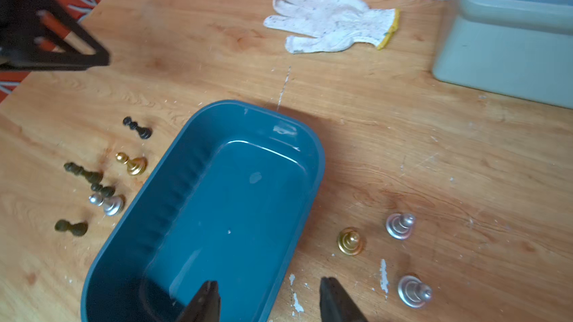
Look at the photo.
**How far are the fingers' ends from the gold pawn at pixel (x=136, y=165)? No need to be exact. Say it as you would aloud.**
Thirty centimetres

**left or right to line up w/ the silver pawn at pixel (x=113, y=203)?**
Left

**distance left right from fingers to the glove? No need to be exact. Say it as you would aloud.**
Ten centimetres to the right

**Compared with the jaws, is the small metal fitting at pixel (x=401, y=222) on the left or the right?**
Right

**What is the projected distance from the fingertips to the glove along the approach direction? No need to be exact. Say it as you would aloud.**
Thirty-eight centimetres

